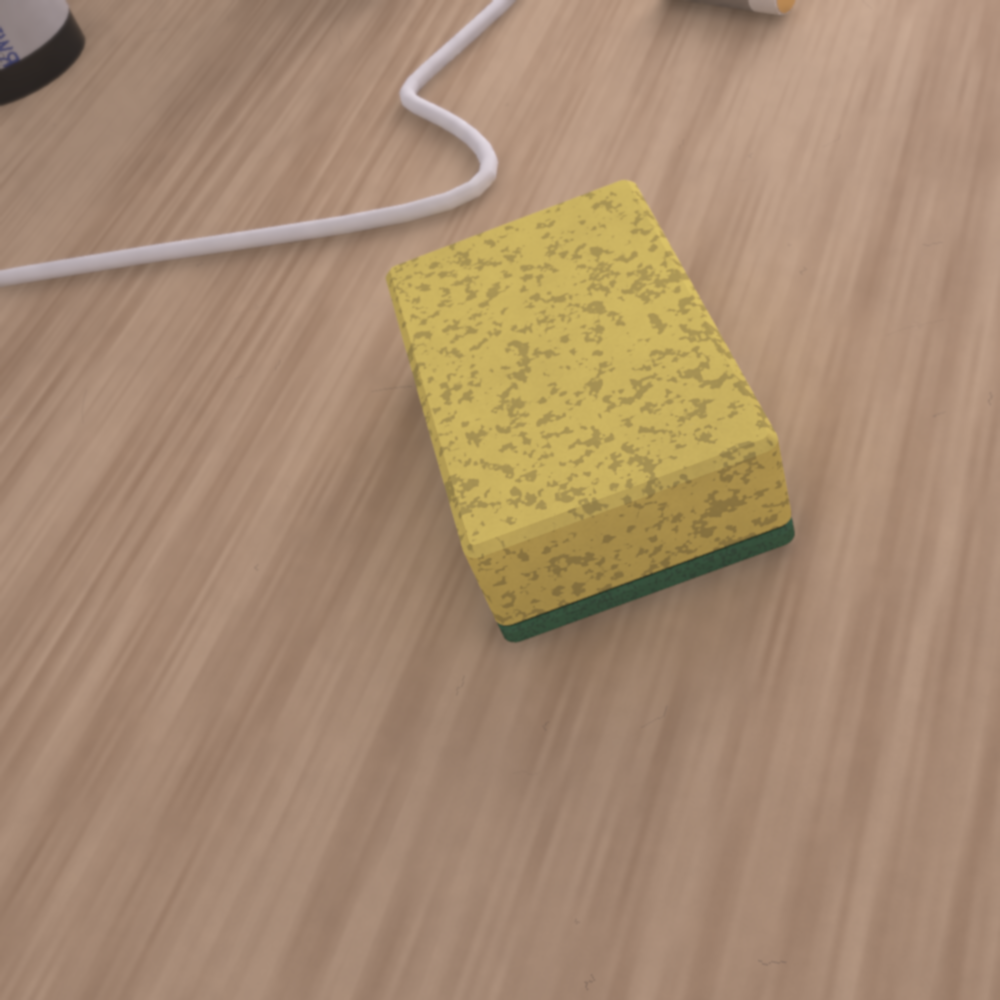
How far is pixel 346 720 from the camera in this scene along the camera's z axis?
1.012ft

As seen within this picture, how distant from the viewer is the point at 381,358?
15.36 inches

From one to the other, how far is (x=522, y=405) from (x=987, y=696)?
0.117 metres

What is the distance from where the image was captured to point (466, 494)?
0.296m

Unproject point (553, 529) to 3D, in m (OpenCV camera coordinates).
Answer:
(0.011, 0.006, 0.285)

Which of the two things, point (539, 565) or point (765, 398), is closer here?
point (539, 565)

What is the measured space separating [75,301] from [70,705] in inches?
6.74

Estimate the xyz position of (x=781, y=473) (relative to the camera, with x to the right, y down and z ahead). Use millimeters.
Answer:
(60, -6, 290)

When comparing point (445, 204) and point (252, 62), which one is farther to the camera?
point (252, 62)

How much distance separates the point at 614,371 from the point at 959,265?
106mm

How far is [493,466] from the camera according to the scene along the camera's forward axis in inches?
11.79

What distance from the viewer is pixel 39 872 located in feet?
0.997

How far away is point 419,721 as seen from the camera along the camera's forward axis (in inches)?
11.91

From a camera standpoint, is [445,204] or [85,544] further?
[445,204]

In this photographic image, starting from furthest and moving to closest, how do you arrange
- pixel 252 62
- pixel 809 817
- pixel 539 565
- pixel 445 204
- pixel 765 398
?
pixel 252 62 → pixel 445 204 → pixel 765 398 → pixel 539 565 → pixel 809 817

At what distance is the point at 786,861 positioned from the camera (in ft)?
0.846

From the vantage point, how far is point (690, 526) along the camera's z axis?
0.294 m

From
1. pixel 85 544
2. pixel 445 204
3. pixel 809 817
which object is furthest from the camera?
pixel 445 204

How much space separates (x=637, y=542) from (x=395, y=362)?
121 millimetres

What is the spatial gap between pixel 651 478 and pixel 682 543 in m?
0.021

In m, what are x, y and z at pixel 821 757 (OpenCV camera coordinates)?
(0.064, 0.051, 0.270)

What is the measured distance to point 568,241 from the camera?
345 millimetres

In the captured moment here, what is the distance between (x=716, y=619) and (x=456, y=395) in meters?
0.080
